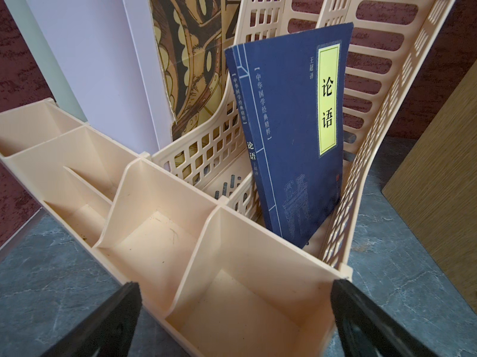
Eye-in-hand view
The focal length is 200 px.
### Is the dark blue book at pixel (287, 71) less than 10 cm away from the gripper tips or not? Reply YES or NO.
NO

